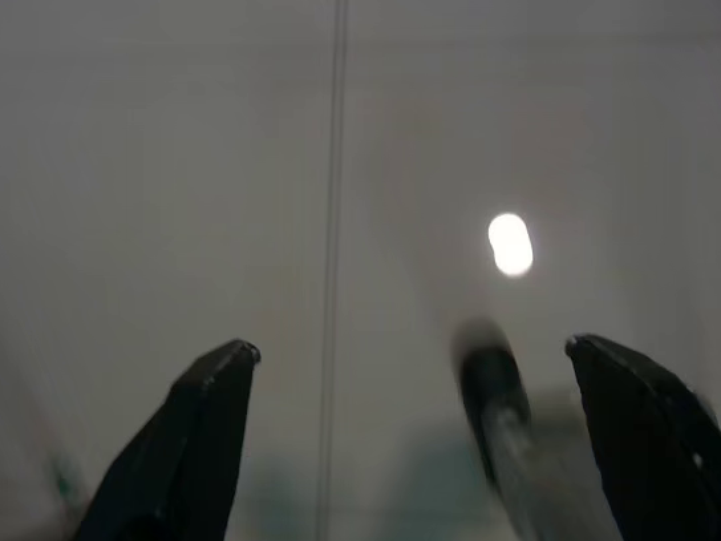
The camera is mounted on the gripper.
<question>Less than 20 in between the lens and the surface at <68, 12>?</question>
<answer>no</answer>
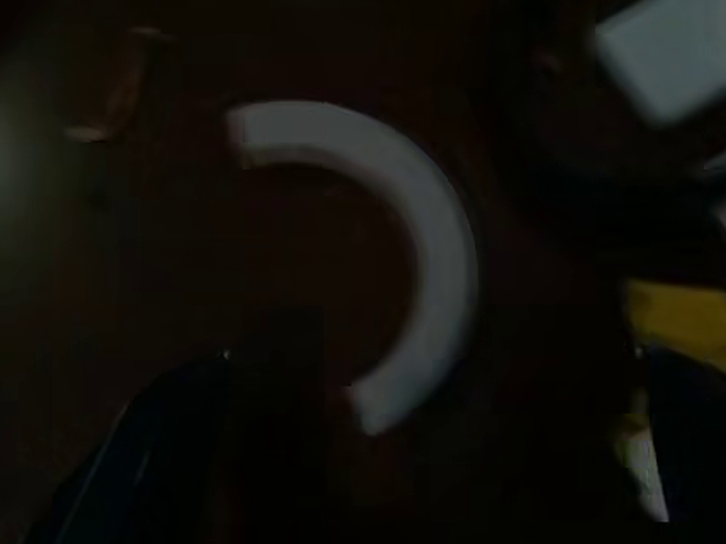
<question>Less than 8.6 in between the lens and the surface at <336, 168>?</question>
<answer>yes</answer>
